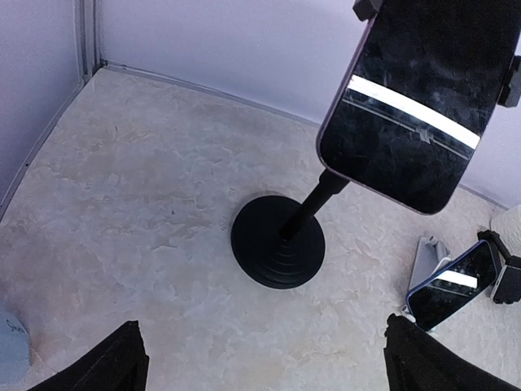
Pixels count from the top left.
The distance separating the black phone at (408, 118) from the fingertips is 4.0 in.
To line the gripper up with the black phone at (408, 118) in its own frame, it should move 2.3 in to the right and 2.7 in up.
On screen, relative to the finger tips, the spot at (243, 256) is higher.
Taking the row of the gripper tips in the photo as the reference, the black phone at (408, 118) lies above it.
